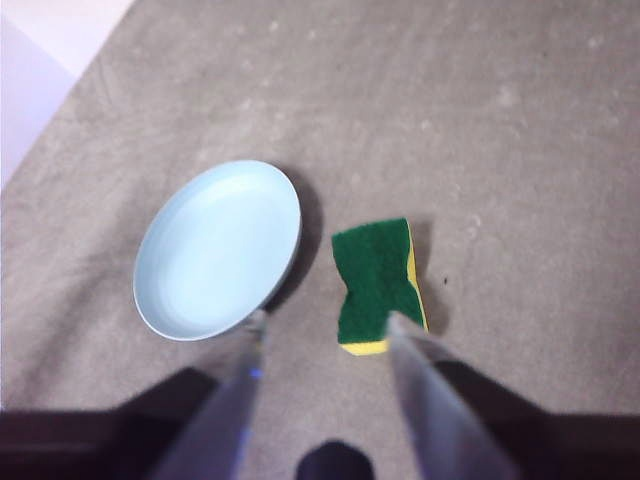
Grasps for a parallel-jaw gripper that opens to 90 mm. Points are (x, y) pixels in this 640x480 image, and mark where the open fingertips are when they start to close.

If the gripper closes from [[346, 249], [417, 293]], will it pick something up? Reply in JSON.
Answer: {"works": false, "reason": "too_narrow"}

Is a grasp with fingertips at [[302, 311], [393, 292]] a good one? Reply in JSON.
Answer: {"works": false, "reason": "finger_hits_object"}

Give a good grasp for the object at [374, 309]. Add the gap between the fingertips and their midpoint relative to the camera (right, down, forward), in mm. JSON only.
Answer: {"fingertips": [[337, 299], [433, 279]], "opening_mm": 83, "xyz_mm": [46, 43, 372]}

